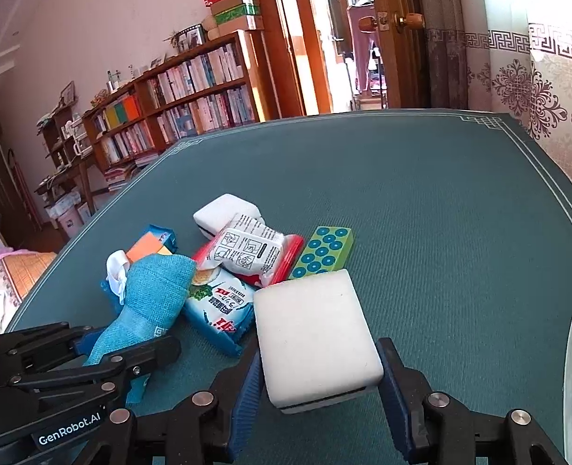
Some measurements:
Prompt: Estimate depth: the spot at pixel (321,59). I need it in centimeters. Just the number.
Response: 222.9

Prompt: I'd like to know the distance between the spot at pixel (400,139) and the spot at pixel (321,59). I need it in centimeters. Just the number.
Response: 232.9

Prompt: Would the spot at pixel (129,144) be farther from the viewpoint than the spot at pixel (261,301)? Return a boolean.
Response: true

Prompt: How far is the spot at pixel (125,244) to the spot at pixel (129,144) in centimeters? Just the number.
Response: 198.3

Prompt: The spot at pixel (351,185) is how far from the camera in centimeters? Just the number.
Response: 30.3

